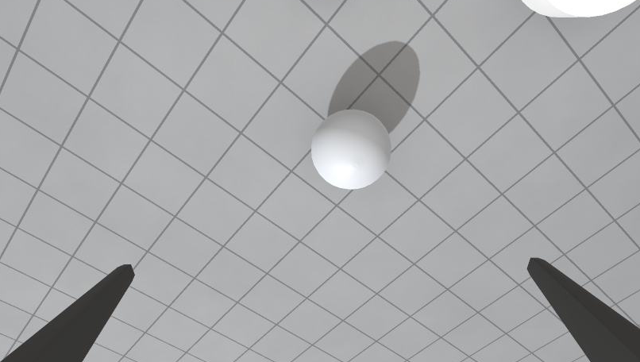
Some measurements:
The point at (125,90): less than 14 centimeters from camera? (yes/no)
No.
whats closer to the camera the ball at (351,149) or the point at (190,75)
The nearer one is the ball at (351,149).
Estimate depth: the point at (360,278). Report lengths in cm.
24 centimeters from the camera.
